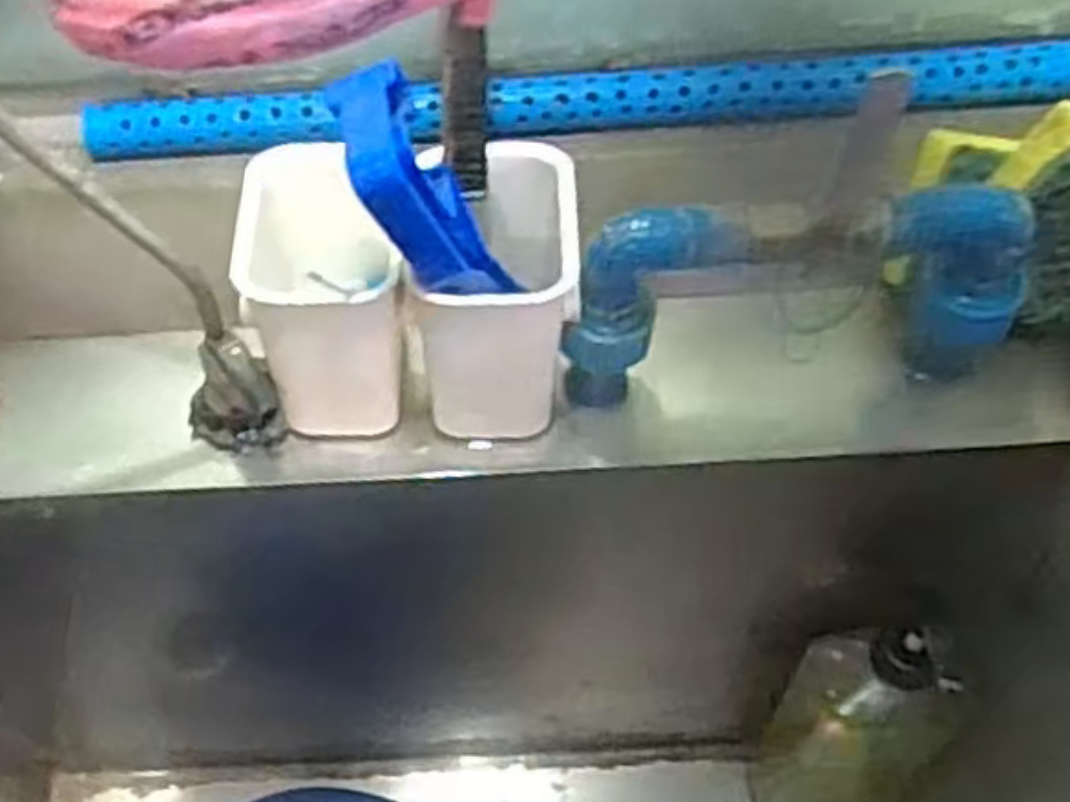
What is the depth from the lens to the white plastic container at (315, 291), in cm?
55.9
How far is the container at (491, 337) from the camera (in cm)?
55.4
